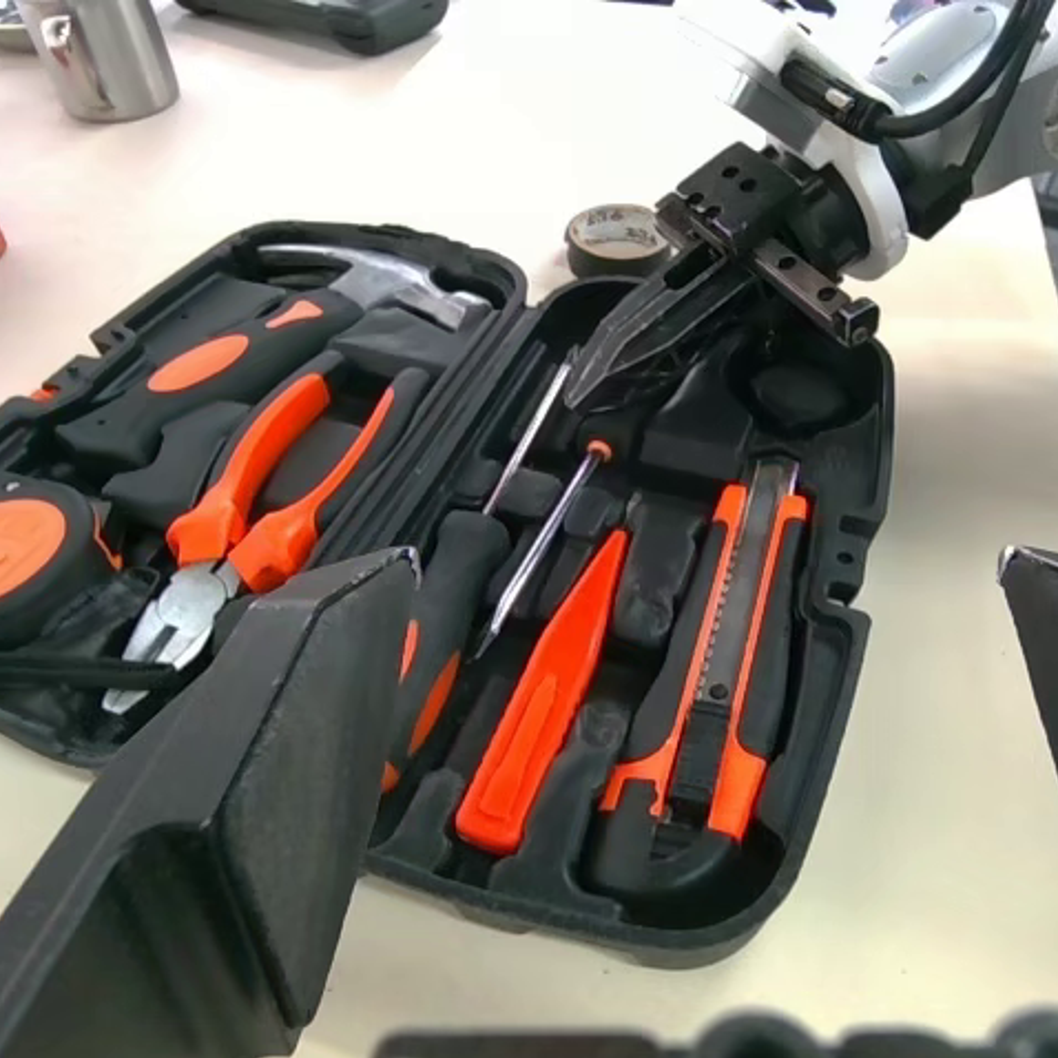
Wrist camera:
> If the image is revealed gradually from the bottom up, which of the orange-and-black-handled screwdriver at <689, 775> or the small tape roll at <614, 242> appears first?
the orange-and-black-handled screwdriver
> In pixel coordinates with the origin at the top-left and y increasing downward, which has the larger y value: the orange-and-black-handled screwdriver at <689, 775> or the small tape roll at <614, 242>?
the orange-and-black-handled screwdriver
